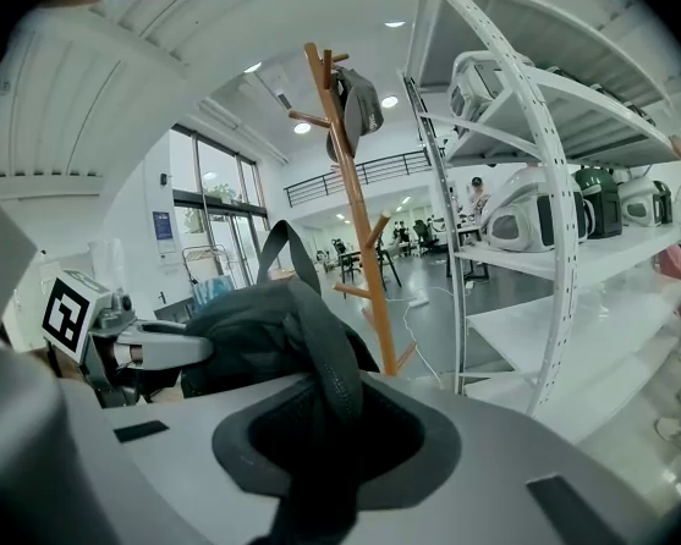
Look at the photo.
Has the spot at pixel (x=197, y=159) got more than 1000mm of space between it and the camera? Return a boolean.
true

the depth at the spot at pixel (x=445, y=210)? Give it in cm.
around 75.8cm

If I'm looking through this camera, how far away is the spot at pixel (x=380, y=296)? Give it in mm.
around 398mm

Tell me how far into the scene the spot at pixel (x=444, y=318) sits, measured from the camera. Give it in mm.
around 1654mm

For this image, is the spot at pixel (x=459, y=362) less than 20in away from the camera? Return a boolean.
false

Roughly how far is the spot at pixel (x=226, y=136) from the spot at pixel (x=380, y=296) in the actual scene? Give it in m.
around 5.770m

